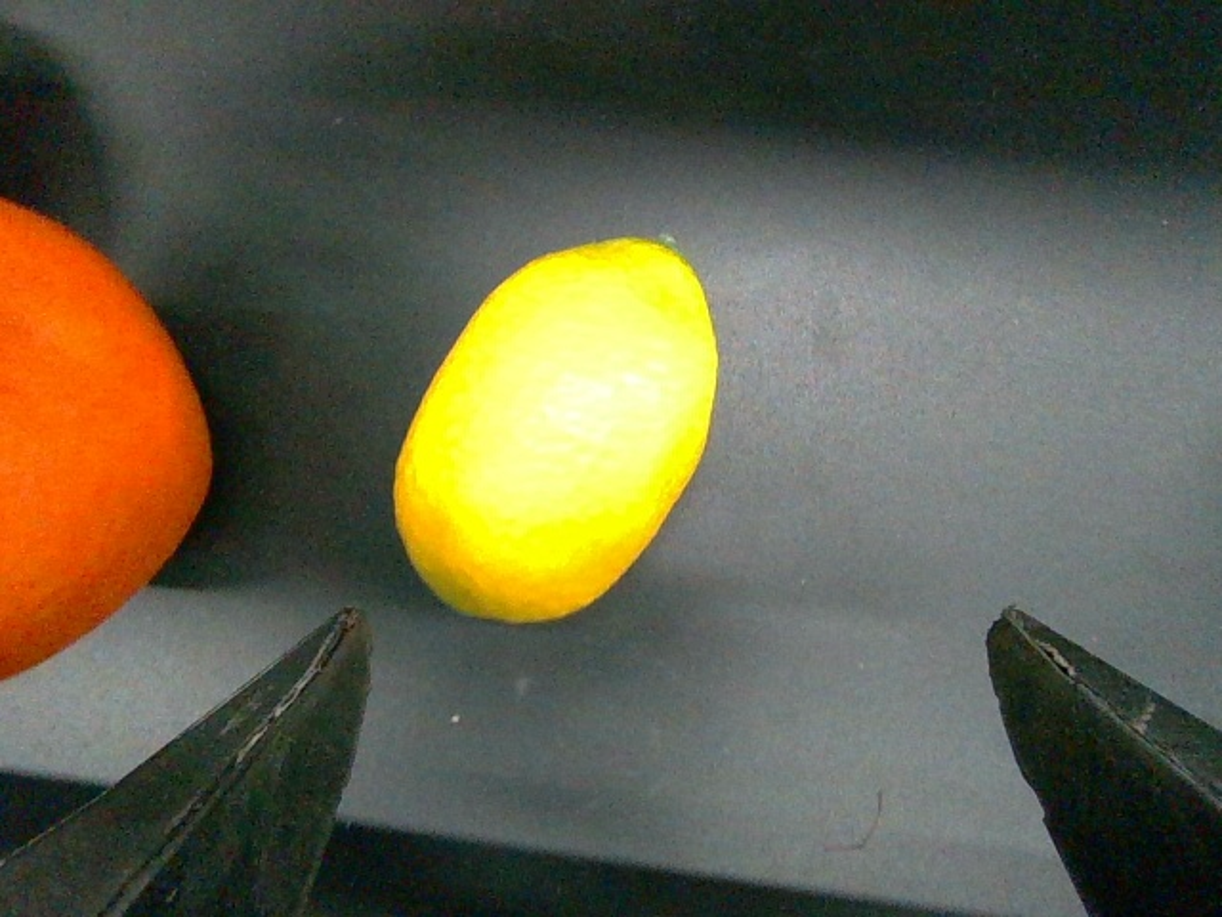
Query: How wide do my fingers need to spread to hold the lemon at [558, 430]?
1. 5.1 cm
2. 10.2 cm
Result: 1. 5.1 cm
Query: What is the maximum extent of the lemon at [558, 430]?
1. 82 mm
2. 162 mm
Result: 1. 82 mm
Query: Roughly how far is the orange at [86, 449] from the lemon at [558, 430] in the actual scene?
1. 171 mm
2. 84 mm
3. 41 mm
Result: 2. 84 mm
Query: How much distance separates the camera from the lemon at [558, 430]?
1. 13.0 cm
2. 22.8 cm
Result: 1. 13.0 cm
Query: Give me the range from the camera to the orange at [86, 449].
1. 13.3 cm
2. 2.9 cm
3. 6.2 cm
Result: 1. 13.3 cm
